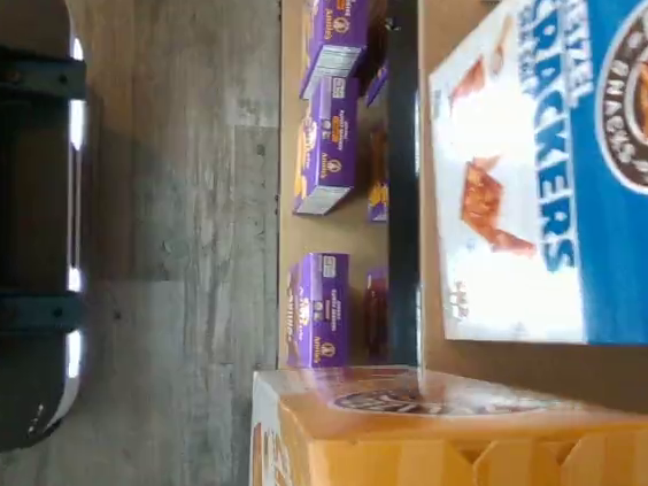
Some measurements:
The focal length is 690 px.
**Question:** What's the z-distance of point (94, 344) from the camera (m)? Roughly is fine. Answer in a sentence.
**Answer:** Point (94, 344) has a depth from the camera of 1.02 m.

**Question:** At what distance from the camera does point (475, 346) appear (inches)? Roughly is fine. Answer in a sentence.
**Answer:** The estimated depth of point (475, 346) from the camera is 14 in.

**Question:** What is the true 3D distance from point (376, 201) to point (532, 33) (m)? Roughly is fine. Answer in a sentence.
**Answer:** The distance from point (376, 201) to point (532, 33) is 0.73 m.

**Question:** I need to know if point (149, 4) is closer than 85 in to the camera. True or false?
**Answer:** True.

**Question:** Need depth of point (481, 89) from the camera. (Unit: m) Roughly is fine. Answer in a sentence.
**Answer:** In this image, the depth of point (481, 89) is roughly 0.31 m.

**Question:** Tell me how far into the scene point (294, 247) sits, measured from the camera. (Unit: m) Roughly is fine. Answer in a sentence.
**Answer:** In camera coordinates, point (294, 247) has a depth of 1.02 m.

